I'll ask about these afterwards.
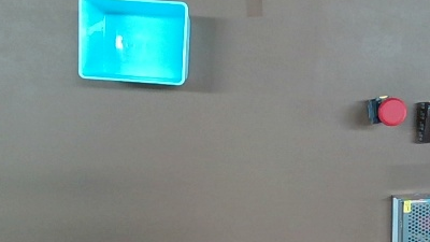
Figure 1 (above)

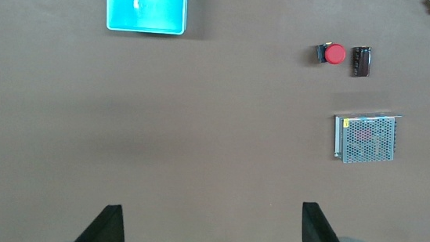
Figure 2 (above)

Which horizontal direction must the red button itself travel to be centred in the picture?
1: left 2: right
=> 1
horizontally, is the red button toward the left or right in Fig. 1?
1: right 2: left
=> 1
